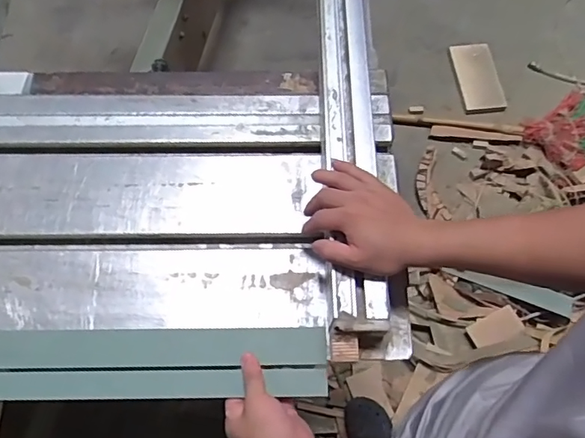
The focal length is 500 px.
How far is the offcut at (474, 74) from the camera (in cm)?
174.5
